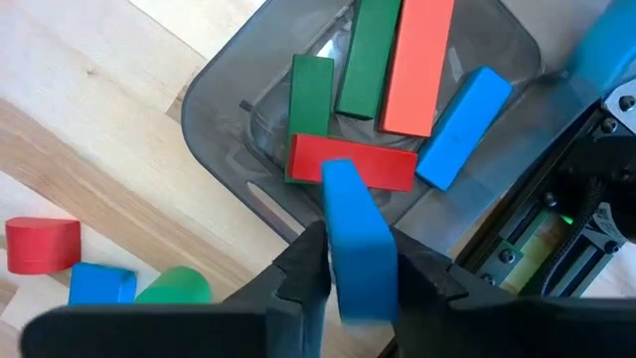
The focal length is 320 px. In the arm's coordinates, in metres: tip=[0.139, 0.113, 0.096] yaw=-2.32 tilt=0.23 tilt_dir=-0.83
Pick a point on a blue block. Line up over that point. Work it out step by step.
Blue block: at (357, 234)
Going straight down, the gripper lands at: (353, 236)
Error right in the image ~ -0.003 m
Error up in the image ~ 0.009 m
Image right, in the arm's axes = (cos(yaw), sin(yaw)) = (cos(-2.32), sin(-2.32)) = (-0.681, -0.732)
Image up, in the arm's axes = (-sin(yaw), cos(yaw)) = (0.732, -0.681)
Move = error right * image right + error up * image up = -0.003 * (-0.681, -0.732) + 0.009 * (0.732, -0.681) = (0.009, -0.004) m
New position = tip + move = (0.139, 0.113) + (0.009, -0.004) = (0.148, 0.109) m
Distance to move = sqrt(0.009**2 + (-0.004)**2) = 0.010 m
Lined up before moving (within 0.02 m)? 0.010 < 0.02, so yes
